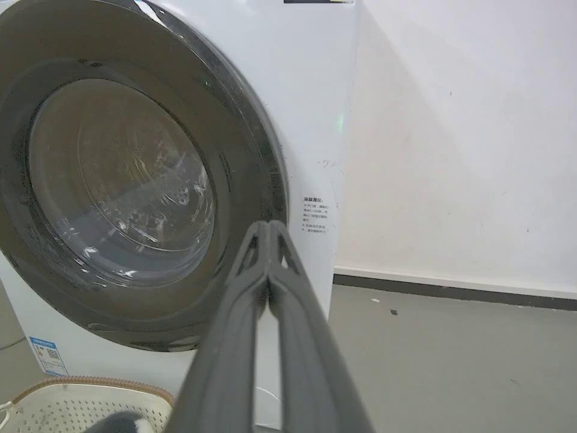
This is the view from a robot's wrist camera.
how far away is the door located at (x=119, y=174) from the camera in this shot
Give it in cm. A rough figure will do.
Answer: Approximately 44 cm
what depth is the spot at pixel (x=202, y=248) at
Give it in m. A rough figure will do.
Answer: Approximately 0.43 m
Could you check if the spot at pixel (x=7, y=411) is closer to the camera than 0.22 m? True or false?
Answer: False
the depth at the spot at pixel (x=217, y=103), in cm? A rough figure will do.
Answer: Approximately 29 cm
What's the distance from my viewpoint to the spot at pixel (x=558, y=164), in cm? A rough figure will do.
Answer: Approximately 79 cm
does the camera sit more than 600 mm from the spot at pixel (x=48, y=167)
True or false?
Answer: False
